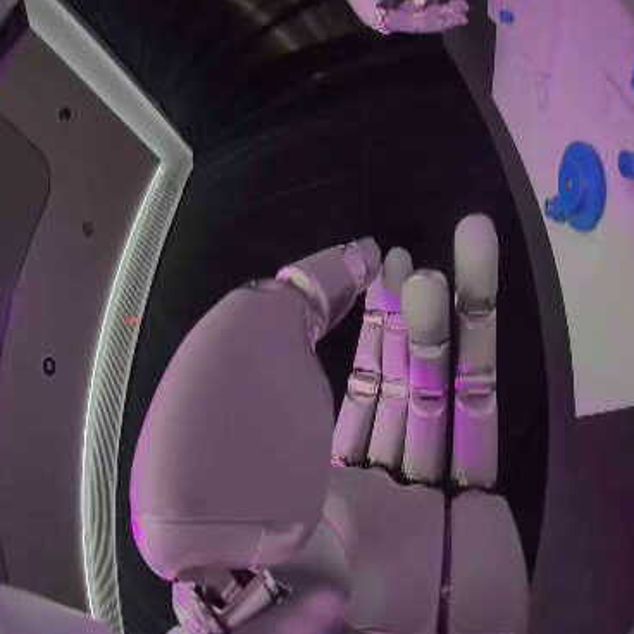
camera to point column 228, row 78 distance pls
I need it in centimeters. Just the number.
107.5
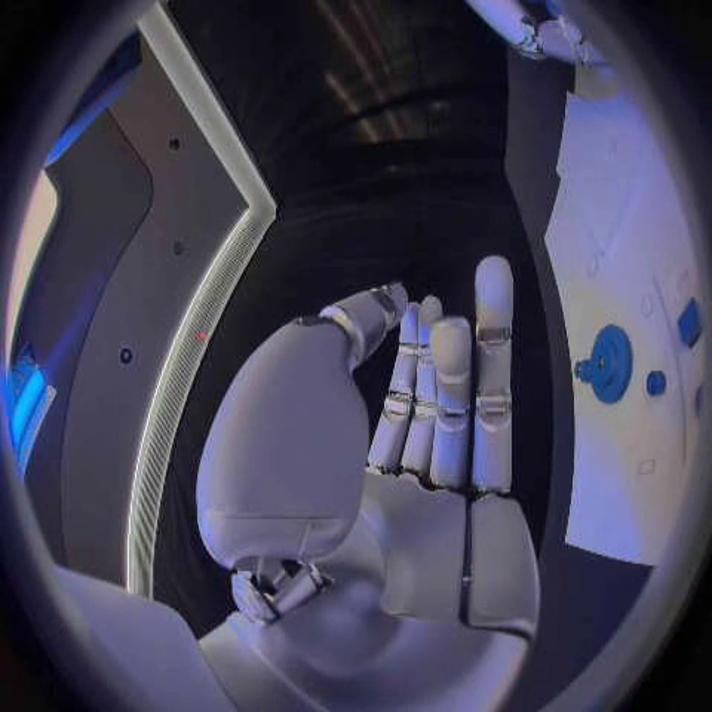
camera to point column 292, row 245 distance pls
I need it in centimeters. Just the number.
124.2
